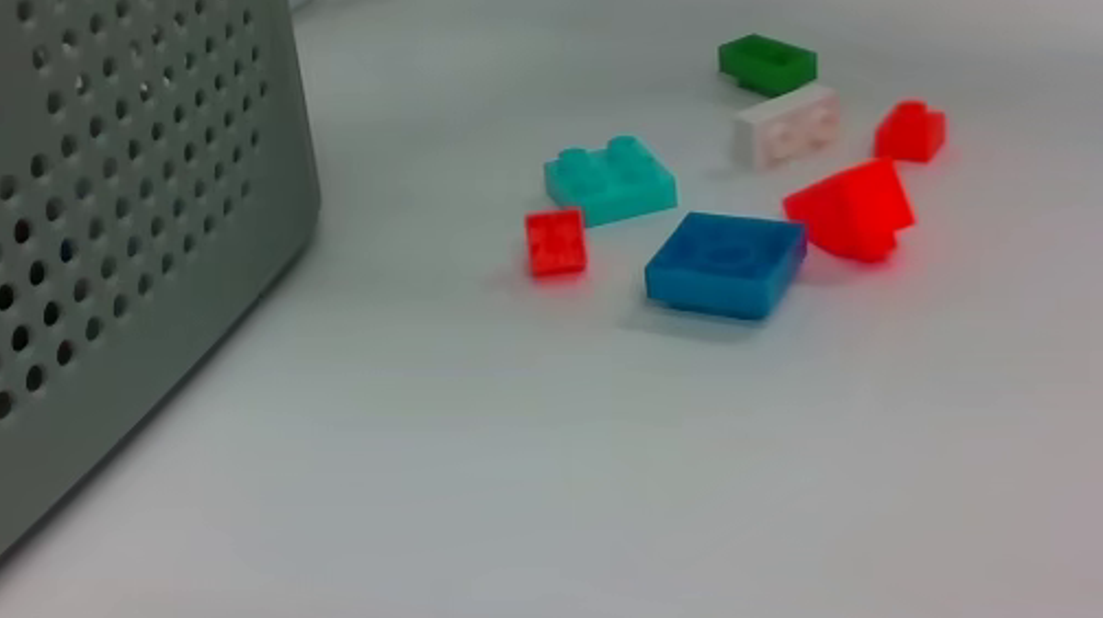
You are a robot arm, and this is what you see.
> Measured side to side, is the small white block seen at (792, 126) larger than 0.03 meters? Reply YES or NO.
NO
